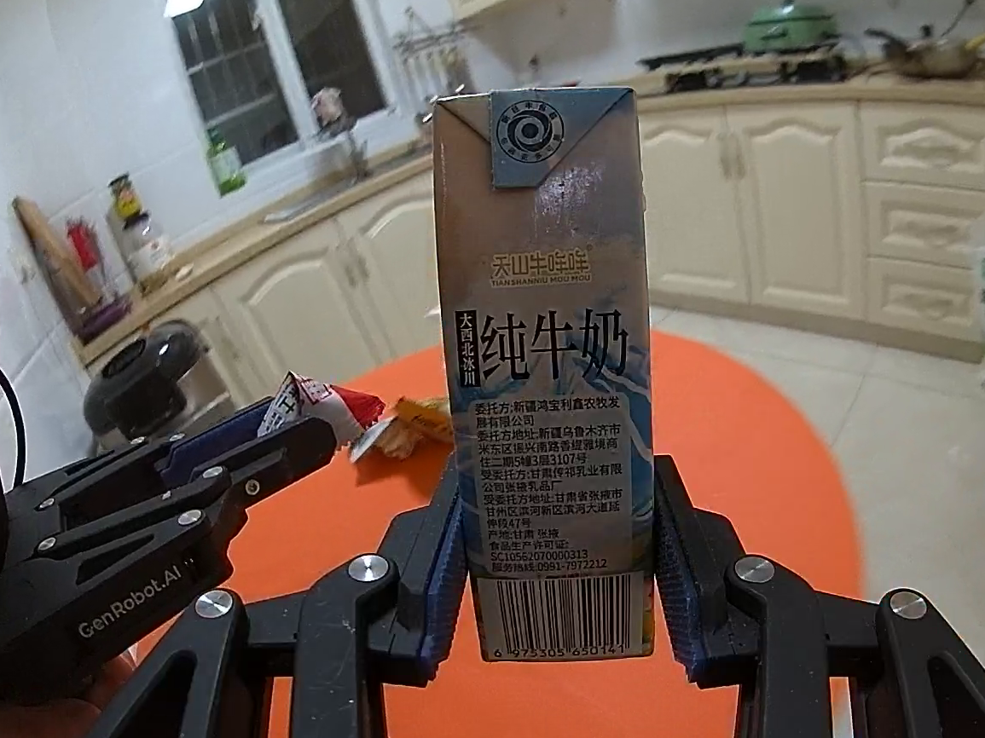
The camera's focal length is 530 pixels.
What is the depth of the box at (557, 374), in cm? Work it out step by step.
Real span ~ 3.7 cm
Edge pixels: (448, 380), (649, 369)
Apparent span = sqrt((649 - 448)**2 + (380 - 369)**2) = 201 px
Distance = focal length * real span / apparent span = 530 * 3.7 / 201 = 9.8 cm
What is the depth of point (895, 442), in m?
1.109
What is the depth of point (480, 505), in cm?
9.7
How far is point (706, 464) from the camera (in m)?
0.329
